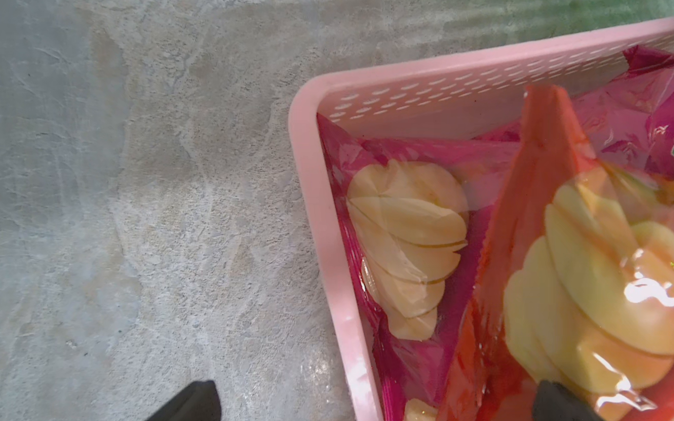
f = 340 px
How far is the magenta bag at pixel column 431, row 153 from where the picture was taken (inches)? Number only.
5.8
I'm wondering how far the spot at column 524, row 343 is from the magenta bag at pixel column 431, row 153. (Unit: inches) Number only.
3.2
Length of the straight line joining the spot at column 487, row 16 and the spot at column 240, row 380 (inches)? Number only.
10.9
